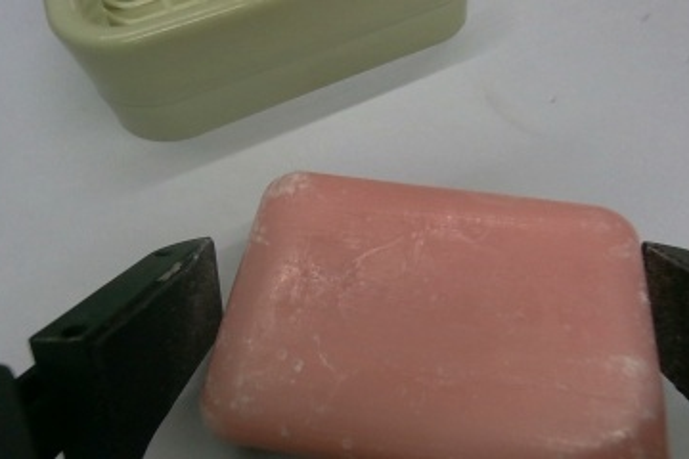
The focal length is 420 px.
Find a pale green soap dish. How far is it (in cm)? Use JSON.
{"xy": [253, 58], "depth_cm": 11.4}
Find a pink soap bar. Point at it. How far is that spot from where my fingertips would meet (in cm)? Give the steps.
Where the fingertips would meet: at (416, 257), depth ≈ 11.4 cm
Pink soap bar: at (435, 326), depth ≈ 7.0 cm
Ahead = object depth - fingertip depth = 7.0 - 11.4 = -4.4 cm
Right of the fingertips ≈ 0.0 cm
Down from the fingertips ≈ 0.9 cm
Total distance = √(ahead² + right² + down²) = √((-4.4)² + 0.0² + 0.9²) = 4.5 cm
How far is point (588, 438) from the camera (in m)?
0.062
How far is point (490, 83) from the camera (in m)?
0.133
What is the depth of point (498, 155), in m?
0.121
